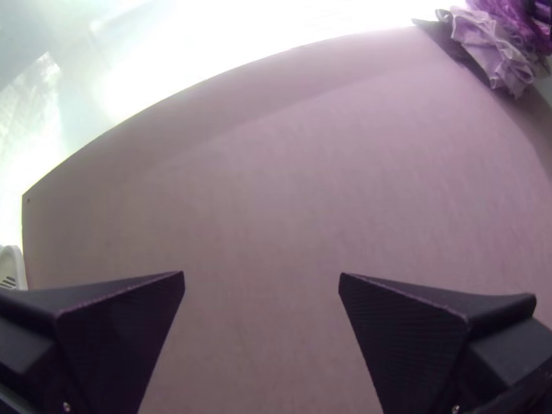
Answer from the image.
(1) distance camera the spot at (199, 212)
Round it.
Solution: 0.28 m
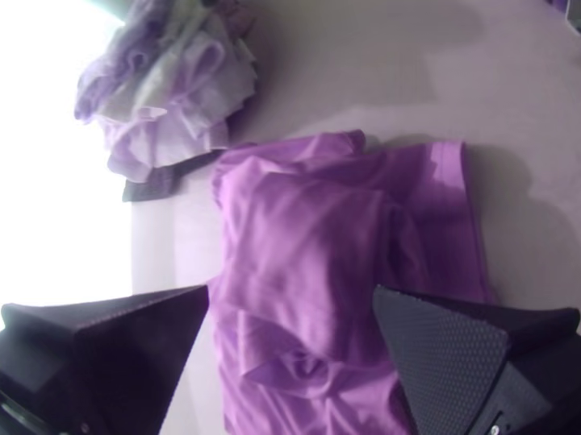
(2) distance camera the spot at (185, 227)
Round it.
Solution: 0.32 m
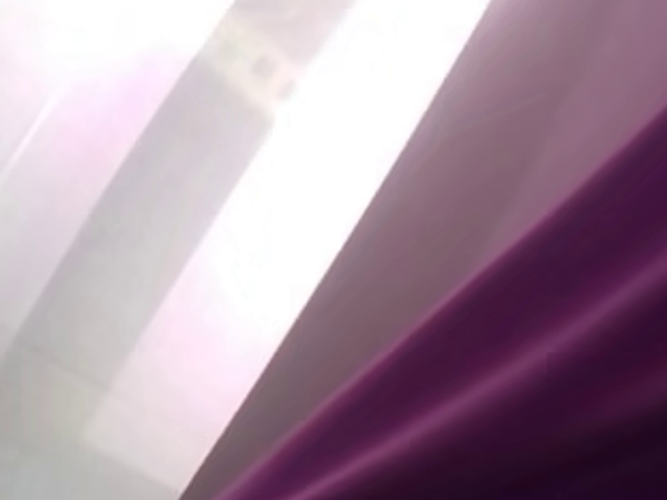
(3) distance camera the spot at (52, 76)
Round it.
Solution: 0.53 m
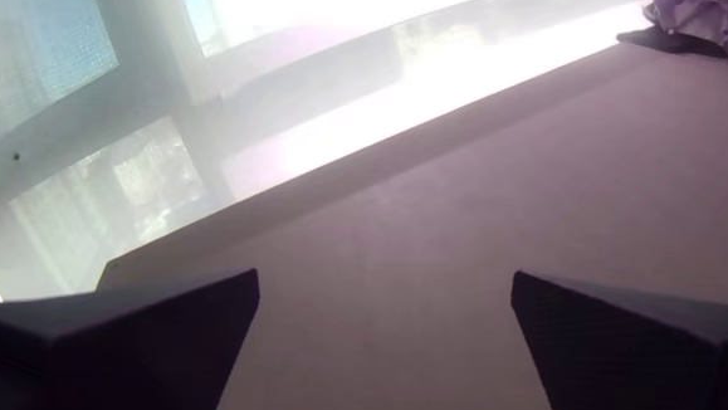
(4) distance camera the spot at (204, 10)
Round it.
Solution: 0.57 m
